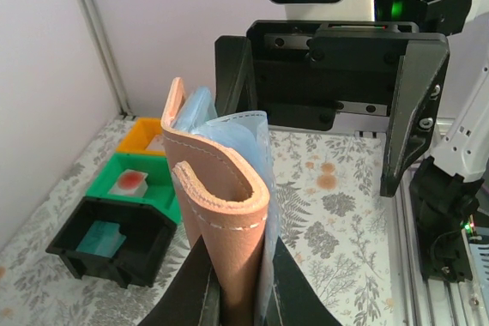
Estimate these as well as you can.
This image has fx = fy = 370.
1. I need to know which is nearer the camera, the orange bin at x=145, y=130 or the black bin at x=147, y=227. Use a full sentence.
Looking at the orange bin at x=145, y=130 and the black bin at x=147, y=227, the camera sits closer to the black bin.
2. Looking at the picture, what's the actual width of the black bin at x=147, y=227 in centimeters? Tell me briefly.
Measured across, the black bin at x=147, y=227 comes to 12.8 cm.
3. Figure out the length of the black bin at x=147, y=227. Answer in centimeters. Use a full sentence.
The physical length of the black bin at x=147, y=227 comes to roughly 18.5 cm.
